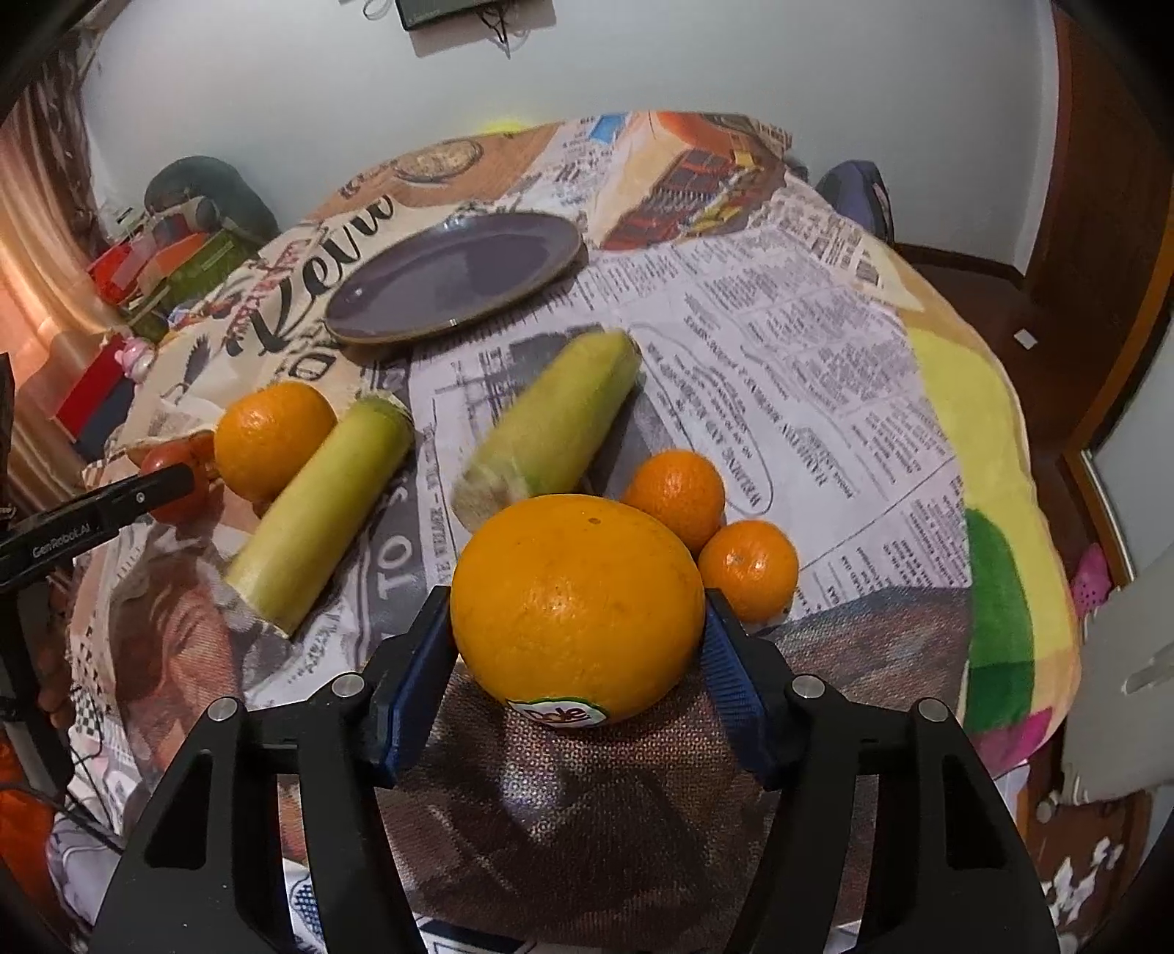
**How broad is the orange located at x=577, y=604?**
Close to 2.3 in.

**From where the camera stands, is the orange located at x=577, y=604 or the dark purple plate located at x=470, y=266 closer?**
That would be the orange.

